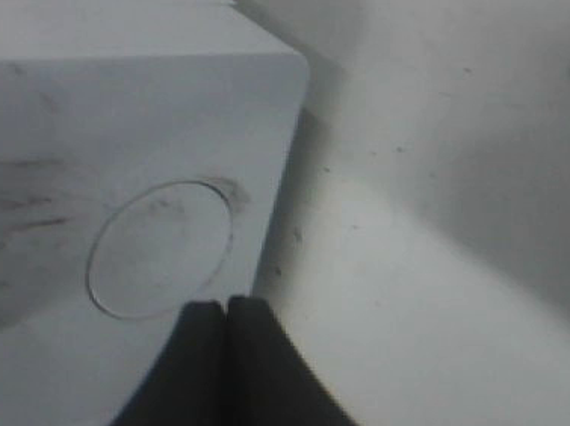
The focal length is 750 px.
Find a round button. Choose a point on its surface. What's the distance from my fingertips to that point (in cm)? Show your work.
Where the fingertips would meet: at (220, 354), depth ≈ 12.0 cm
Round button: at (162, 248), depth ≈ 16.0 cm
Forward = object depth − fingertip depth = 16.0 − 12.0 = 4.0 cm
Right of the fingertips ≈ -1.2 cm
Down from the fingertips ≈ -1.2 cm
Distance = √(forward² + right² + down²) = √(4.0² + (-1.2)² + (-1.2)²) = 4.3 cm
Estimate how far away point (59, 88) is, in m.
0.13
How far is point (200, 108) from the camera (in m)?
0.15
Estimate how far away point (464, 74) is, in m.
0.15
